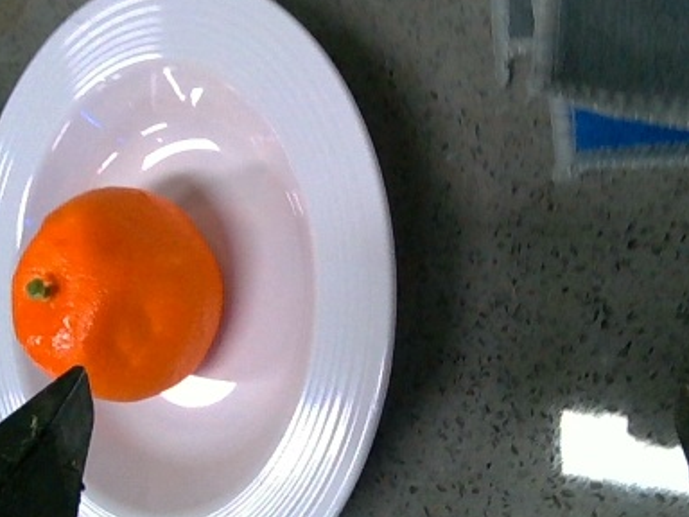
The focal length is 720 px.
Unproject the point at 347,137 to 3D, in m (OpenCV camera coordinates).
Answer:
(0.001, -0.034, 0.199)

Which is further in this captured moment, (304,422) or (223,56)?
(223,56)

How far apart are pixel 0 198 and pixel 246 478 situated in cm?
16.9

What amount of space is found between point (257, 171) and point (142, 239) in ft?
0.154

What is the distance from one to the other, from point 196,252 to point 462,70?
10.6 centimetres

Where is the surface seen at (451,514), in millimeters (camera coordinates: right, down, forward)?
(31, 75, 214)

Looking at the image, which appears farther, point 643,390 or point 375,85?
point 375,85

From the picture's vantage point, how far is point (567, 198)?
0.195 meters

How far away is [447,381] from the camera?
0.215 m

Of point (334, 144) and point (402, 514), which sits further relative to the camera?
point (402, 514)

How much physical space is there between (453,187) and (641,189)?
54mm

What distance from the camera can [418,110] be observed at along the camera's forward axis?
223 millimetres

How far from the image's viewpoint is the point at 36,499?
8.3cm

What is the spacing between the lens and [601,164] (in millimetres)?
181

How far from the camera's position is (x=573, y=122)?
0.612 ft

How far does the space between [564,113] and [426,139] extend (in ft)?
0.153

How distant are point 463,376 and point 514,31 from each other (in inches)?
3.90

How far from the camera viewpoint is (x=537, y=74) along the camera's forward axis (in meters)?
0.174

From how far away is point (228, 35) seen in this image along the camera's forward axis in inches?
9.01

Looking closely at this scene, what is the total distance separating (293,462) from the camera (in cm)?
20.8

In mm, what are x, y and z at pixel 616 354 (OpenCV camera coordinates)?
(69, 24, 187)

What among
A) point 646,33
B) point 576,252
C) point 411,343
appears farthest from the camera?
point 411,343

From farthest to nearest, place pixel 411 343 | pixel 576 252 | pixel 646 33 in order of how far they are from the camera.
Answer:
pixel 411 343 → pixel 576 252 → pixel 646 33
